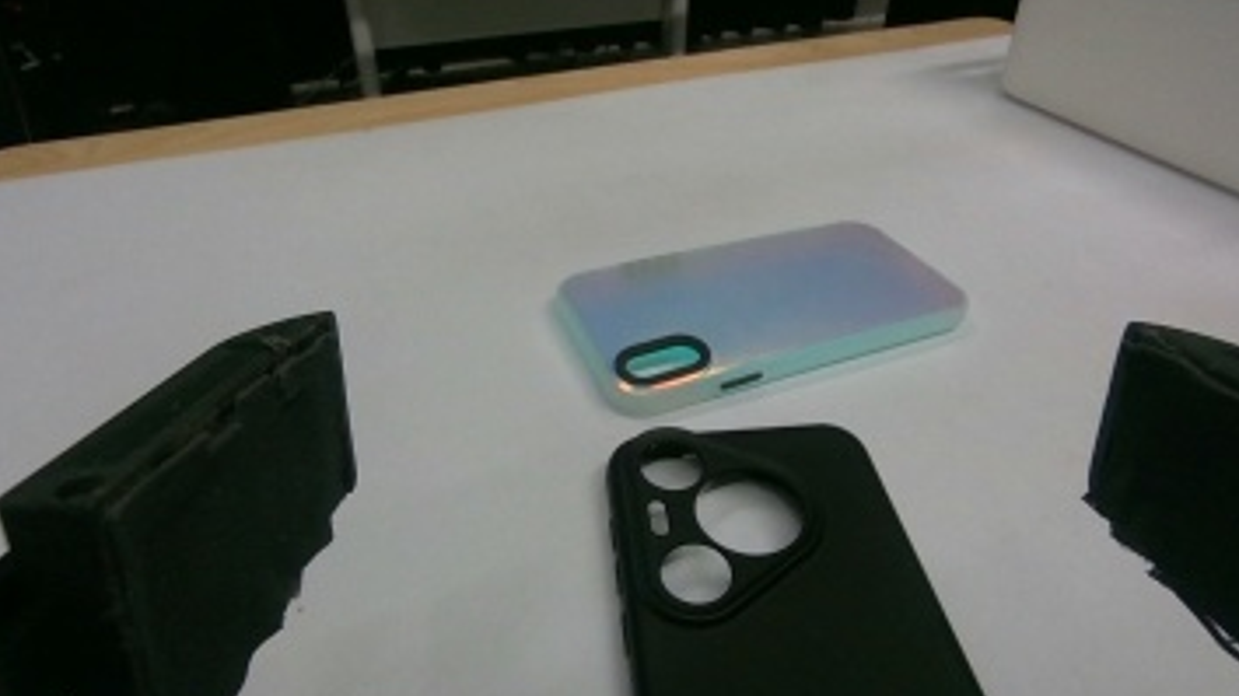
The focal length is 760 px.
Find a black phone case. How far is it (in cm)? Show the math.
Position in the image: (817, 655)
Edges: (620, 588), (924, 581)
Apparent span = sqrt((924 - 620)^2 + (588 - 581)^2) = 304 px
Actual span: about 7.5 cm
Distance from the camera = focal length * actual span / apparent span = 760 * 7.5 / 304 = 18.8 cm
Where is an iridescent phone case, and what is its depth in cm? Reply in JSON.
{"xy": [698, 323], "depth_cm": 26.9}
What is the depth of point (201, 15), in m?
1.520
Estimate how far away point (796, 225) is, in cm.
34.8
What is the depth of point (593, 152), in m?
0.404
